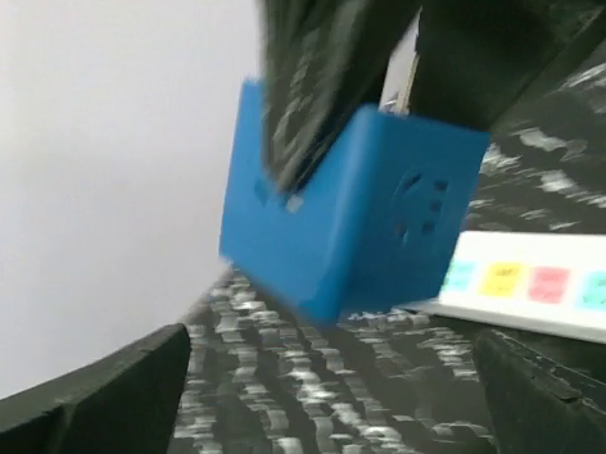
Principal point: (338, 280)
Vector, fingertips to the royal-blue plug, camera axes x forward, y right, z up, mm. (-15, 9, 29)
